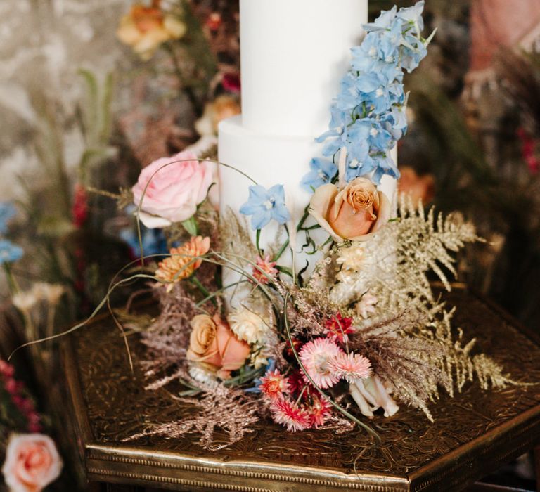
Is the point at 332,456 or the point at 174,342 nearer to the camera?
the point at 332,456

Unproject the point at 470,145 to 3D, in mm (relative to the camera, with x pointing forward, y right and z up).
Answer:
(1470, 459, 231)

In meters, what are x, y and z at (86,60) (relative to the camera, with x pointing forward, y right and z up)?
(1.34, -0.38, 0.39)

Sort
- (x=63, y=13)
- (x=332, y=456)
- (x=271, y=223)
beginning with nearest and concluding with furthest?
(x=332, y=456), (x=271, y=223), (x=63, y=13)

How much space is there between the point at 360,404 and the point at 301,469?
142 mm

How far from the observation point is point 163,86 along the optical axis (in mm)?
1408

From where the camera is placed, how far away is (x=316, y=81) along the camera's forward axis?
845 millimetres

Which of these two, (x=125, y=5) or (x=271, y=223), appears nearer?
(x=271, y=223)

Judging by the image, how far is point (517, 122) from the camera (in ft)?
4.81

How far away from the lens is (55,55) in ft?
4.32

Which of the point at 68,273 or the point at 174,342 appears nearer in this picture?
the point at 174,342

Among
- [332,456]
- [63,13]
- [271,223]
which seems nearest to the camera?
[332,456]

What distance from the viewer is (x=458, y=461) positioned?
736 mm

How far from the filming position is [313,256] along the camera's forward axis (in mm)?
870

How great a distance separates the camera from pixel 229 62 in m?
1.42

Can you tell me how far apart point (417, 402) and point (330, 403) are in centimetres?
12

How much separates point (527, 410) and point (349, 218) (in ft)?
1.13

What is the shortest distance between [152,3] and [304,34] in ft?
2.15

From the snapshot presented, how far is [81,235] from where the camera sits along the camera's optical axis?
142 cm

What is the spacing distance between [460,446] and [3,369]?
105cm

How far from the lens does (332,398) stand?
831 mm

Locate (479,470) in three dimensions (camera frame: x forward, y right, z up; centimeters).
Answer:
(77, 25, -27)

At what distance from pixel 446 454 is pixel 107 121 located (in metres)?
0.99
